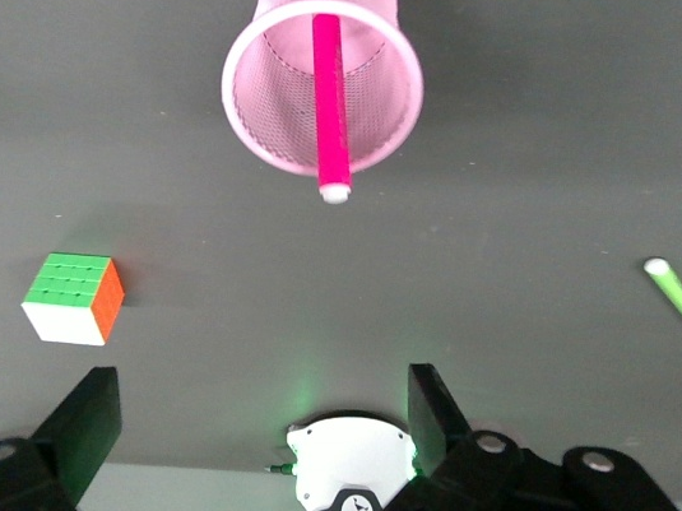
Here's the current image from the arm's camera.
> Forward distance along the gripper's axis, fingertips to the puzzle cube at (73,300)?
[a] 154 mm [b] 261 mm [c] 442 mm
[b]
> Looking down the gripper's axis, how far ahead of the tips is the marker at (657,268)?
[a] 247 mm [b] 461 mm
[a]
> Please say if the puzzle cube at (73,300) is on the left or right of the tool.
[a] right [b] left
[b]
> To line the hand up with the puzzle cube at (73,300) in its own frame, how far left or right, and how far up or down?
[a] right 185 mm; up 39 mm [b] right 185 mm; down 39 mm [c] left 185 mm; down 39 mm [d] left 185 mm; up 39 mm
[c]
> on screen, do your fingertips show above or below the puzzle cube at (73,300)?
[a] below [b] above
[a]
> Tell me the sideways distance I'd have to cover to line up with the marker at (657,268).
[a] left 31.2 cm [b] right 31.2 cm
[b]
